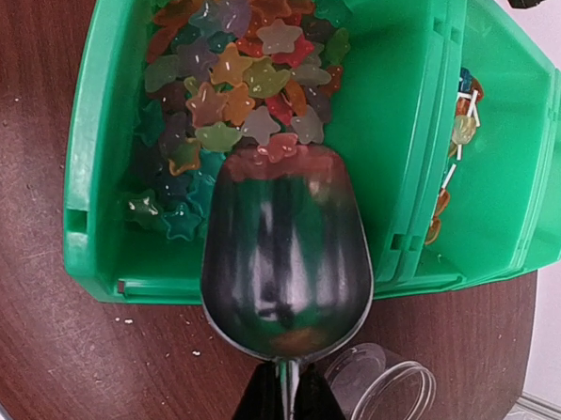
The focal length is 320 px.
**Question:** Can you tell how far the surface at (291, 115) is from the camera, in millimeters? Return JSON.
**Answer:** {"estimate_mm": 143}

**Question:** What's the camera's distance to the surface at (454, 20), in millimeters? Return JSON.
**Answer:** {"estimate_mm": 103}

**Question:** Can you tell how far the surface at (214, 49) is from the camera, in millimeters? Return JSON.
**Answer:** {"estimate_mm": 131}

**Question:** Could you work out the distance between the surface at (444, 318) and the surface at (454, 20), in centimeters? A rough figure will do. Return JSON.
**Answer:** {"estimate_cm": 31}

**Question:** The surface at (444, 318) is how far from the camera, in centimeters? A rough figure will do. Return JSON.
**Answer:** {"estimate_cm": 31}

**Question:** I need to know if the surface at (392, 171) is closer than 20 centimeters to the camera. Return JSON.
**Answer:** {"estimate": true}

